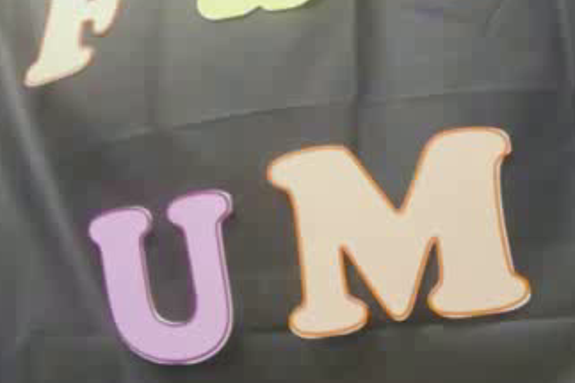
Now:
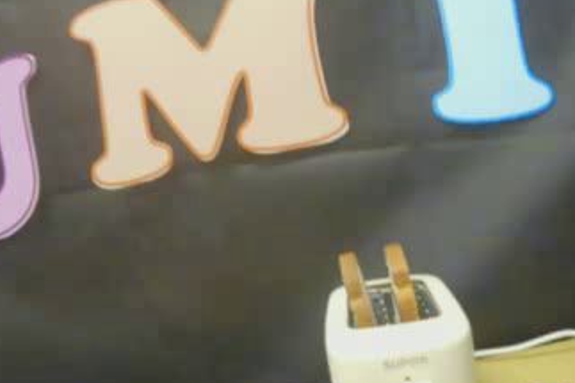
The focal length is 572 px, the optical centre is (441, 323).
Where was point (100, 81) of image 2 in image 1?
[299, 232]
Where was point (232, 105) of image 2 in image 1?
[425, 270]
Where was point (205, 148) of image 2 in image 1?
[399, 309]
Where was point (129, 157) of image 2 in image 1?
[325, 310]
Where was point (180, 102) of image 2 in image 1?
[376, 262]
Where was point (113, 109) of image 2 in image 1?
[311, 262]
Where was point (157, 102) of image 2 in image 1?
[354, 259]
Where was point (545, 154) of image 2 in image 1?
out of view
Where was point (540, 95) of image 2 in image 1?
out of view
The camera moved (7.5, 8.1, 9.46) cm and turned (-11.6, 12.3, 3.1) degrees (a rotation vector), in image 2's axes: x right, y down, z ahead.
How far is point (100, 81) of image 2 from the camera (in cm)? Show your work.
Same point in image 1: (299, 232)
Lens distortion: too large to triangulate
Depth ≈ 60.7 cm
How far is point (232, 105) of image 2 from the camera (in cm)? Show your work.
Same point in image 1: (425, 270)
Lens distortion: too large to triangulate
Depth ≈ 68.1 cm
